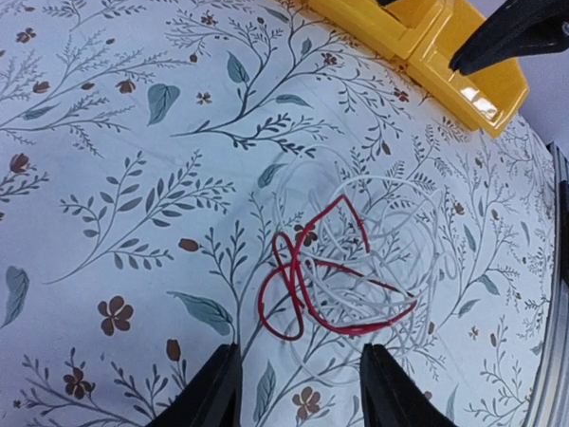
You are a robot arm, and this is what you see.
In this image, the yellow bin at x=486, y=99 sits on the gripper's right.
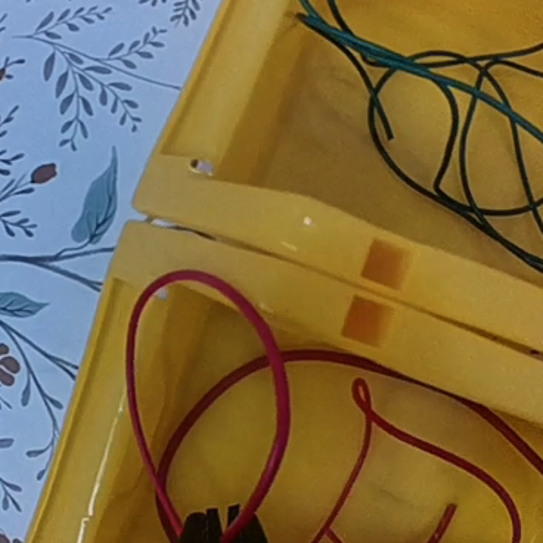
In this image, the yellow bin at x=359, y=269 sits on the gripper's right.
